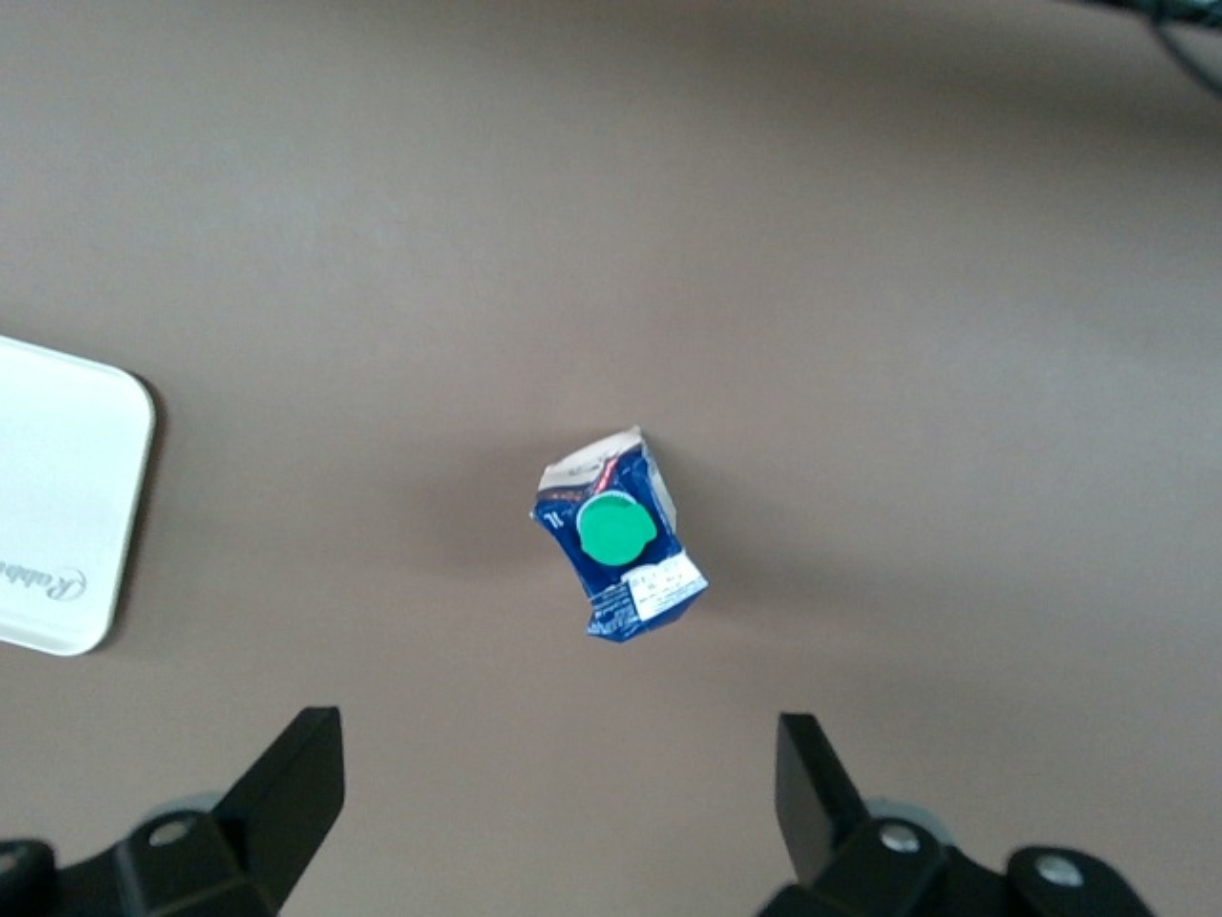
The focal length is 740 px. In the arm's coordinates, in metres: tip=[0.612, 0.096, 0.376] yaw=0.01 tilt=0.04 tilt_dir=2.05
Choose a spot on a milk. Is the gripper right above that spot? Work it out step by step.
Milk: at (619, 541)
Spot straight below the gripper: (596, 557)
Offset right in the image ≈ 0.011 m
Offset up in the image ≈ 0.007 m
Image right, in the arm's axes = (cos(yaw), sin(yaw)) = (cos(0.01), sin(0.01)) = (1.000, 0.010)
Image up, in the arm's axes = (-sin(yaw), cos(yaw)) = (-0.010, 1.000)
Move = offset right · image right + offset up · image up = 0.011 · (1.000, 0.010) + 0.007 · (-0.010, 1.000) = (0.011, 0.007) m
Goal = tip + move = (0.612, 0.096) + (0.011, 0.007) = (0.623, 0.103) m
Distance to move = √(0.011² + 0.007²) = 0.013 m
Lined up (within 0.02 m)? 0.013 < 0.02, so yes
